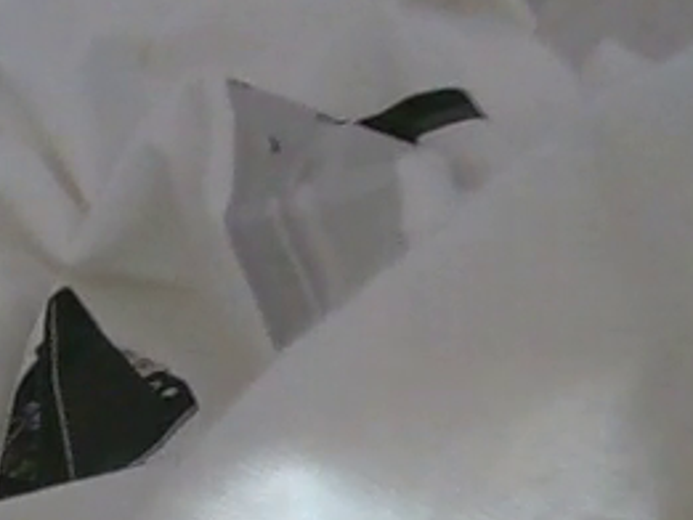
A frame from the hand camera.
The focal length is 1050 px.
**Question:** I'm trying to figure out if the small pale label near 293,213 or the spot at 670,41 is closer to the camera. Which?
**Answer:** The small pale label near 293,213.

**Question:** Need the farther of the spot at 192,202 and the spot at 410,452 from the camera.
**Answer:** The spot at 192,202.

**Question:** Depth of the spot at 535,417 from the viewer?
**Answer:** Around 8.5 centimeters.

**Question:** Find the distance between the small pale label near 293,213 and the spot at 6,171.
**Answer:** Around 7.9 centimeters.

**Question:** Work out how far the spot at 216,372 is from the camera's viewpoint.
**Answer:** Around 25.5 centimeters.

